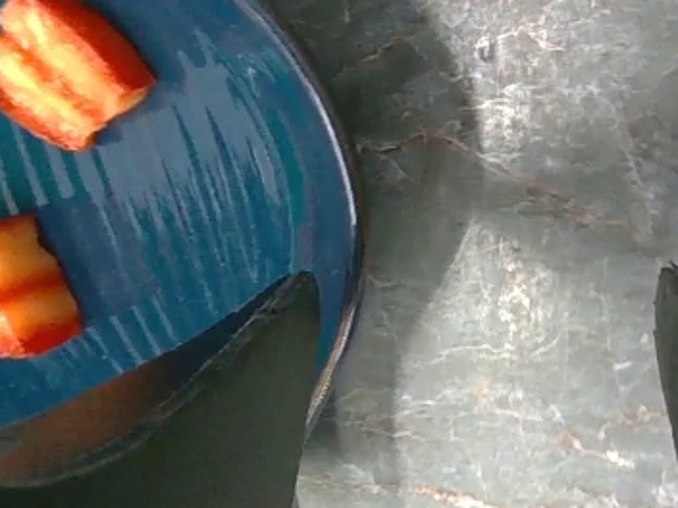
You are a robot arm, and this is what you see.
<question>I need to know which of the spot at [24, 308] and the spot at [655, 154] is farther from the camera.</question>
<answer>spot at [24, 308]</answer>
<question>Compute the depth of the spot at [401, 291] in camera coordinates. (Unit: mm) Number only.</question>
<answer>190</answer>
<question>Find the depth of the spot at [158, 343]. (Unit: mm) Number only.</question>
<answer>223</answer>
<question>Judging from the image, how far is the spot at [78, 179] from the spot at [24, 308] (mm)? Number only.</question>
<answer>34</answer>
<question>Judging from the image, how far is the spot at [401, 291] from the spot at [143, 176] (mm)? Number only.</question>
<answer>68</answer>
<question>How far is the spot at [220, 35] located from the spot at [158, 343] (mm)? Number only.</question>
<answer>85</answer>
